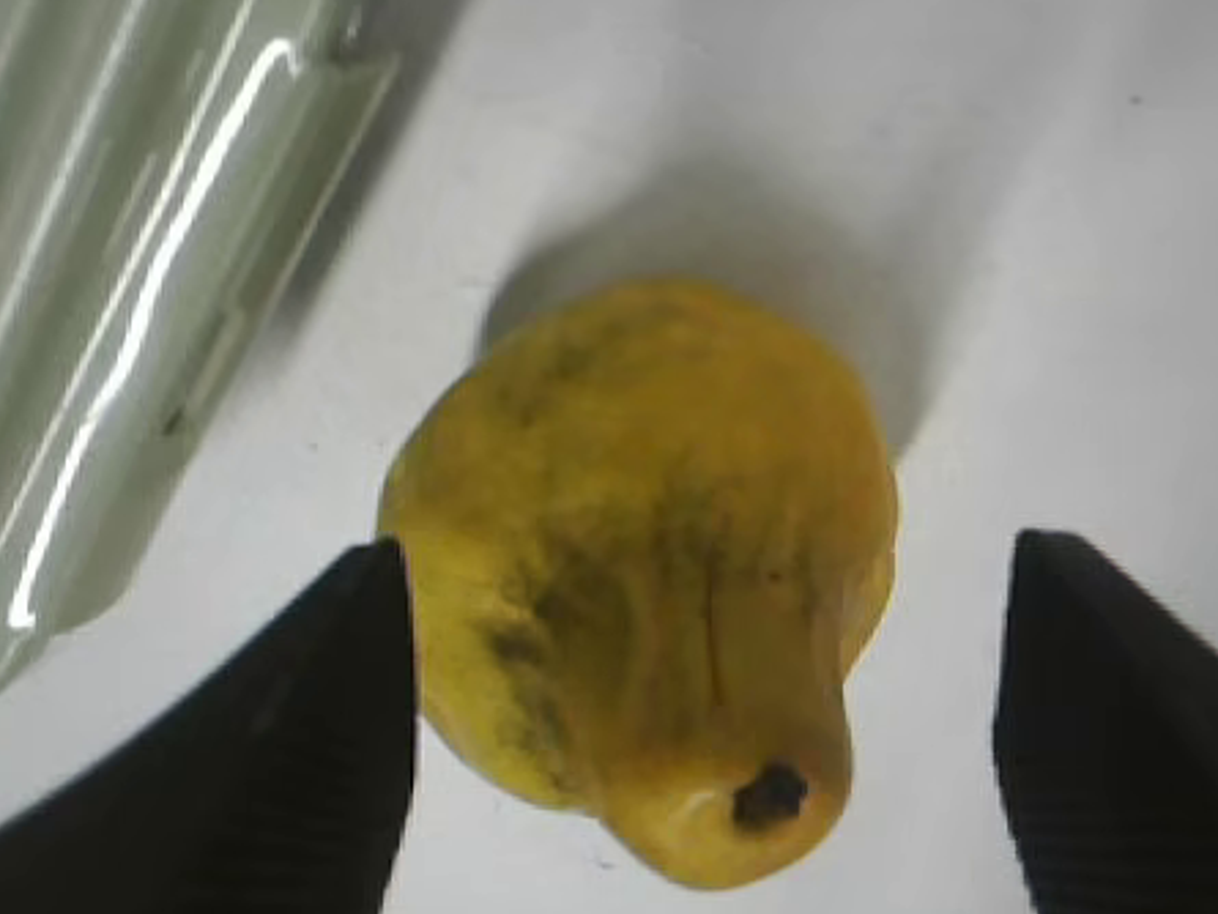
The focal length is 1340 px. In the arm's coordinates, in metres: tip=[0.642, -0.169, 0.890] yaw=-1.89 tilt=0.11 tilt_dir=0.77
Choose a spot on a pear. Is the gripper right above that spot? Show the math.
Pear: pixel (647, 565)
Where the gripper would land: (732, 444)
Error right in the image ~ -0.009 m
Error up in the image ~ -0.008 m
Image right, in the arm's axes = (cos(yaw), sin(yaw)) = (cos(-1.89), sin(-1.89)) = (-0.314, -0.949)
Image up, in the arm's axes = (-sin(yaw), cos(yaw)) = (0.949, -0.314)
Move = error right * image right + error up * image up = -0.009 * (-0.314, -0.949) + (-0.008) * (0.949, -0.314) = (-0.005, 0.011) m
New position = tip + move = (0.642, -0.169) + (-0.005, 0.011) = (0.637, -0.158) m
Distance to move = sqrt((-0.005)**2 + 0.011**2) = 0.012 m
Lined up (within 0.02 m)? 0.012 < 0.02, so yes
